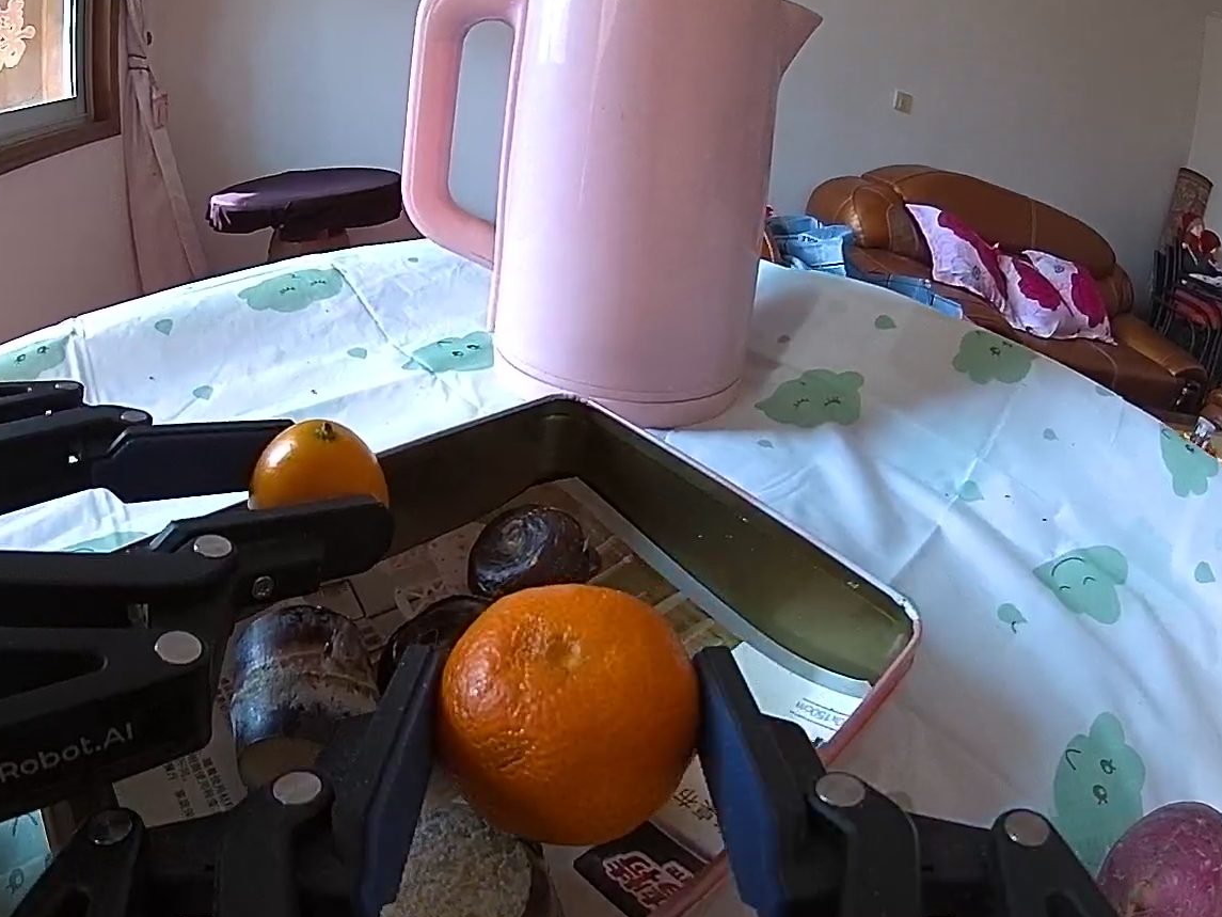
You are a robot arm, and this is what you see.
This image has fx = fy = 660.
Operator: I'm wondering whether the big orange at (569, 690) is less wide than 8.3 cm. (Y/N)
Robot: Y.
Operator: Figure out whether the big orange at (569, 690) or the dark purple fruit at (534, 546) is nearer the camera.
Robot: The big orange.
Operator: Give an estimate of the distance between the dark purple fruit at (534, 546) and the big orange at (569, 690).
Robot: 10.0 cm.
